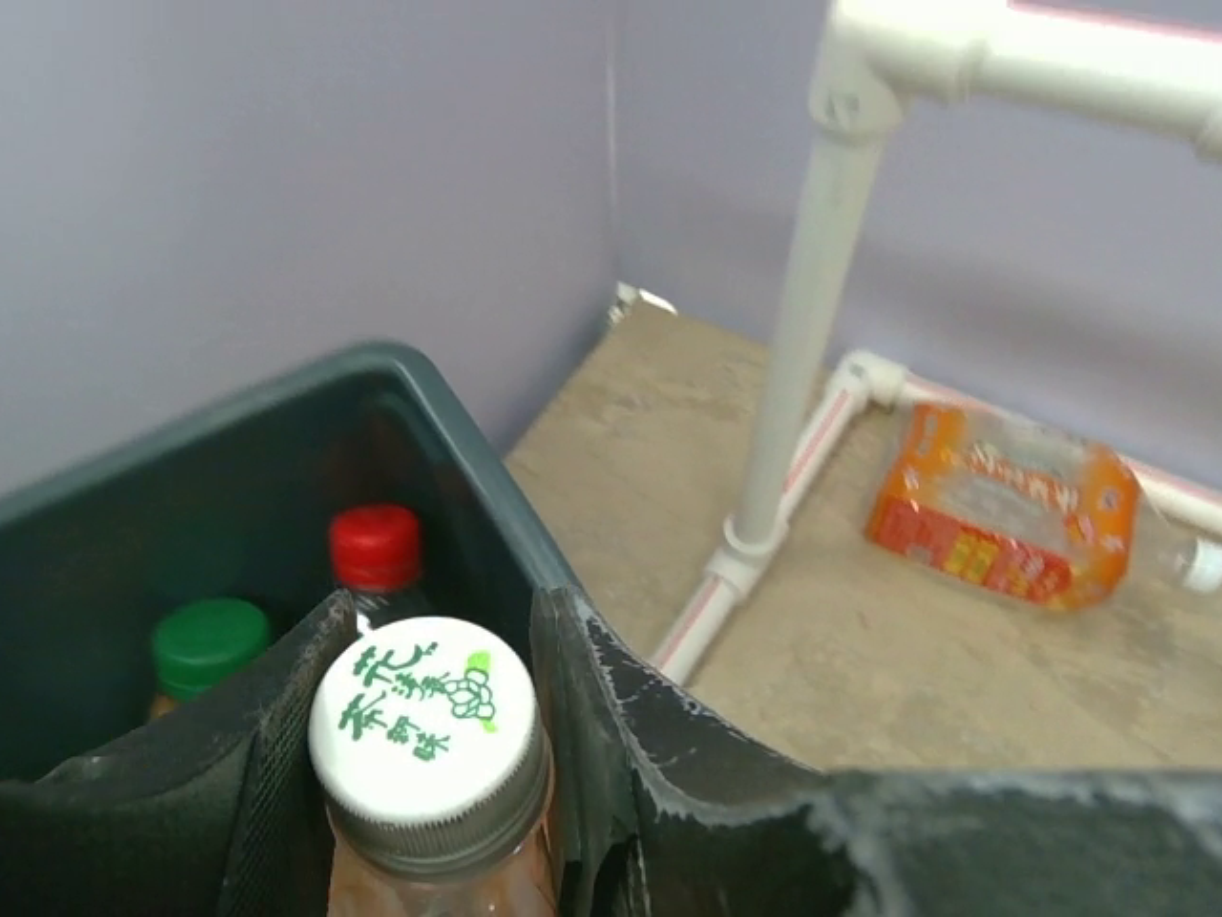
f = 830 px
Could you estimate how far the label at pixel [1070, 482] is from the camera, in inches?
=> About 20.0 inches
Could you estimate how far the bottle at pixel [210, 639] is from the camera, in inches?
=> About 11.4 inches
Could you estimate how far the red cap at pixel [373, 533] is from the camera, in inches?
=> About 11.4 inches
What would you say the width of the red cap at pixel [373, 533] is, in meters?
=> About 0.031 meters
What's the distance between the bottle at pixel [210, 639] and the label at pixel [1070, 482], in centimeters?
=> About 50.6 centimeters
